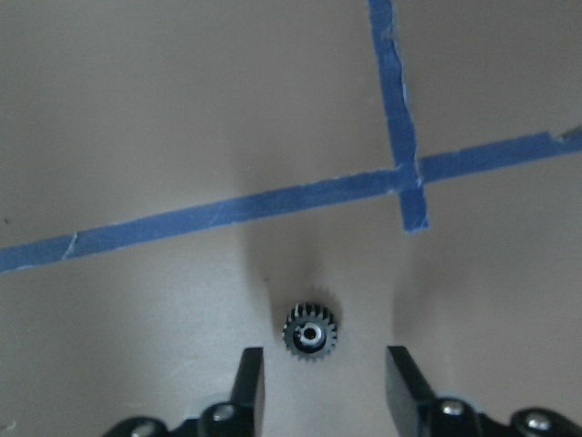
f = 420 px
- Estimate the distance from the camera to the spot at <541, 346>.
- 6.7in
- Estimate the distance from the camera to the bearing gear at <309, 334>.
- 6.6in
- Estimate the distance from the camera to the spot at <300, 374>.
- 6.9in
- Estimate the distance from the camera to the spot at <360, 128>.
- 6.3in
